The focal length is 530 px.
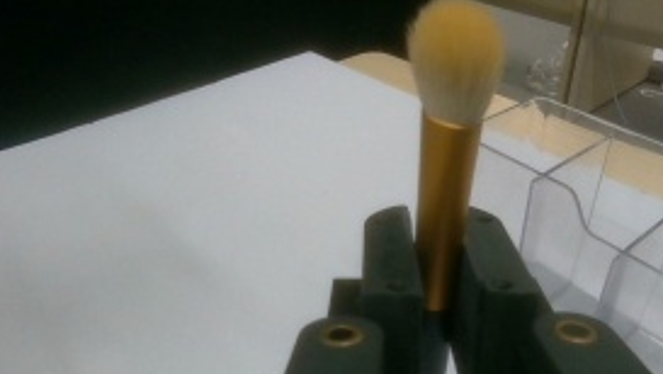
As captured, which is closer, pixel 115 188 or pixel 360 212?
pixel 360 212

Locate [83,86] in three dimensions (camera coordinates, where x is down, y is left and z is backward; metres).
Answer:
(-0.158, 0.387, -0.880)

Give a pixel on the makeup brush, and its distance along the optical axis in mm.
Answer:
(448, 129), 79 mm

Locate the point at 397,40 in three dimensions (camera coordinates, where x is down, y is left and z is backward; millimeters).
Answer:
(-391, -179, -1419)

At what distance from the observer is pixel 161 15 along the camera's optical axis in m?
0.949

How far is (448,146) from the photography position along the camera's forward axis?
0.263 feet

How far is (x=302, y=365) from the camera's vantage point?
63mm

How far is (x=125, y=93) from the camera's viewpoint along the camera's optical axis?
94.0cm

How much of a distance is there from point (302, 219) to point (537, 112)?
16.9cm

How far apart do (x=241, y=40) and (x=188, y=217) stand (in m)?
0.805

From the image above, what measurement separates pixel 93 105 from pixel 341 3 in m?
0.645

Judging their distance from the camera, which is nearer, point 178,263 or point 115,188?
point 178,263

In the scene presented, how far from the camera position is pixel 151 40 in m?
0.948

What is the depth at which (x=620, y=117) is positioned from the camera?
1766mm

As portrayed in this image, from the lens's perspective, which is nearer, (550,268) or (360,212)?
(550,268)

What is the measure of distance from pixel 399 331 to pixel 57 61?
0.889 meters

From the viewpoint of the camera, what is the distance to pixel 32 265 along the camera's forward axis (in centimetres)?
34.2

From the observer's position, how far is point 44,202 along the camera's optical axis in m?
0.399
